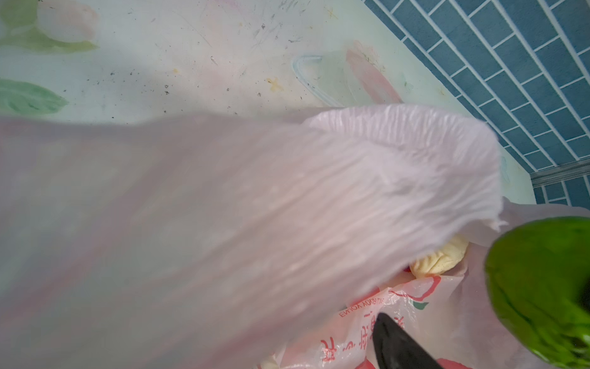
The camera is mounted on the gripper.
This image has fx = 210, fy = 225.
> Compare the depth of point (271,12) and point (96,23). Which is farther? Return JSON.
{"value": "point (271,12)"}
> how about point (143,125), is it farther than 40 centimetres from the camera
Return JSON.
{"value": false}
> Okay, how far behind point (42,38) does point (153,9) sit? Answer in cm. Return JSON.
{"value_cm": 5.7}
> Looking at this photo, what's the depth of point (227,61)? Answer in cm. Return JSON.
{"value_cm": 25.1}
